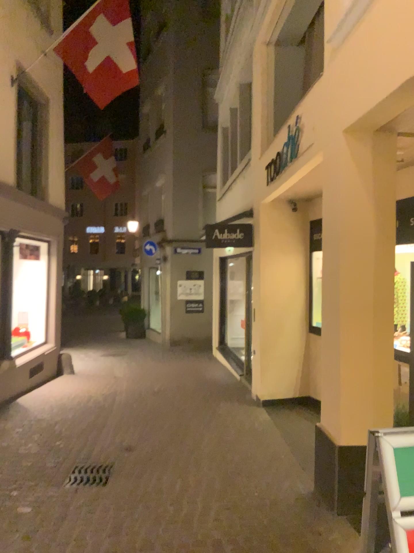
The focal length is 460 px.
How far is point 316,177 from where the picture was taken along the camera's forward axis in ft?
13.3

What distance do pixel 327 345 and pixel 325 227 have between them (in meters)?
0.87

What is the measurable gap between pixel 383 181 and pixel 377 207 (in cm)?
19

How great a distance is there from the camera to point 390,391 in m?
3.33

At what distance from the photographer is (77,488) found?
3.81 meters

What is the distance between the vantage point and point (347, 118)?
3.03 meters

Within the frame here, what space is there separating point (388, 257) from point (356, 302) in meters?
0.39

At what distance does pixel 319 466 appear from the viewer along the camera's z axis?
360 cm

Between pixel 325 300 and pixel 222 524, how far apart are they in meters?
1.69

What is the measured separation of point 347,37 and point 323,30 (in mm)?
643

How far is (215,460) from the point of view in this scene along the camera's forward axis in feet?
14.3

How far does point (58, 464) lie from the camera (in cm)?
436

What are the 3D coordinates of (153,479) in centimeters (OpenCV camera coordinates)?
(-45, 177, 393)

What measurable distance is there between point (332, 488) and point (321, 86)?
310 cm

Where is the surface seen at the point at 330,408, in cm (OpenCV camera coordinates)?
(92, 102, 344)

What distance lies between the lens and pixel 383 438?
121 cm

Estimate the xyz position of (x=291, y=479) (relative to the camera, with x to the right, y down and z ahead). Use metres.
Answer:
(0.71, 1.74, 3.87)

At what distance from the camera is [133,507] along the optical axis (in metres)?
3.42
